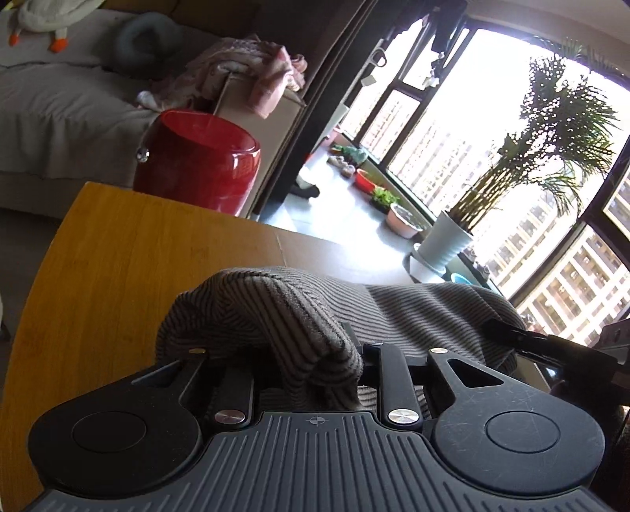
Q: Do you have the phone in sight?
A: no
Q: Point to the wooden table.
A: (x=118, y=268)
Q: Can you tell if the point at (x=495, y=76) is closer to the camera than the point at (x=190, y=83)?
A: no
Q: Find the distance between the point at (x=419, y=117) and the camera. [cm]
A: 272.2 cm
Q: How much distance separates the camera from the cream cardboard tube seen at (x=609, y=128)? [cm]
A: I can't tell, because I don't see any cream cardboard tube.
